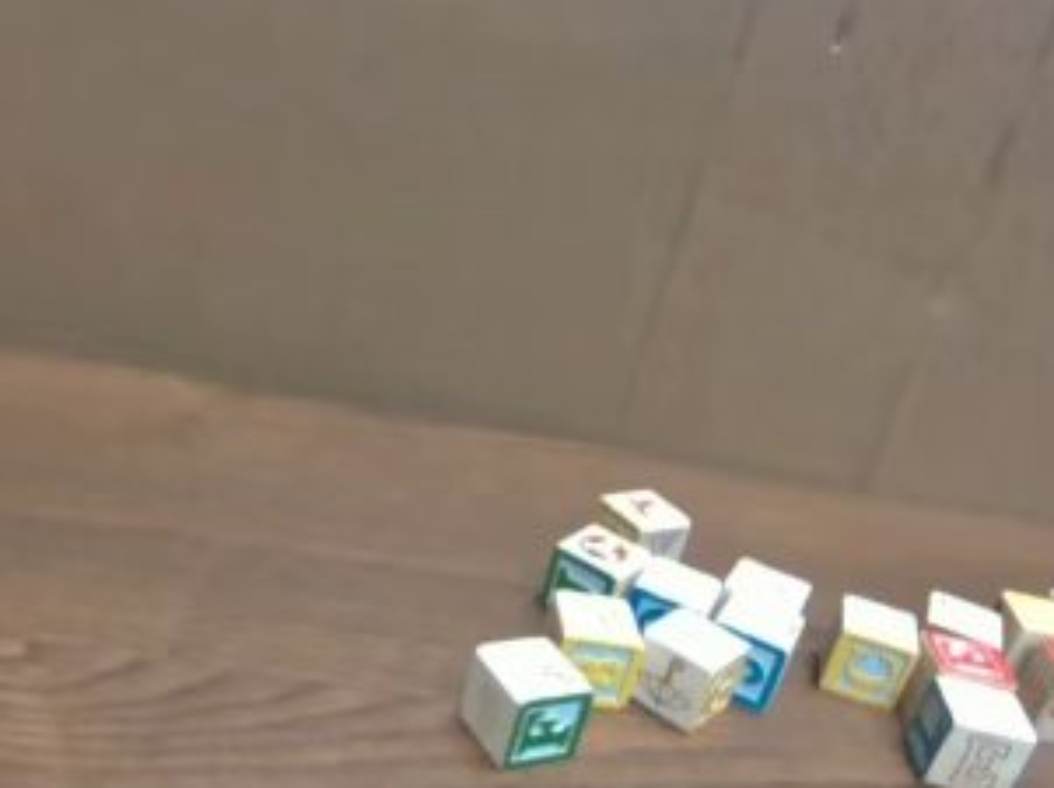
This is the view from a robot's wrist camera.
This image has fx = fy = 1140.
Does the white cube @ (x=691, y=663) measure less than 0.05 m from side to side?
Yes.
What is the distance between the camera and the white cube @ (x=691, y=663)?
Roughly 0.405 m from the viewpoint.
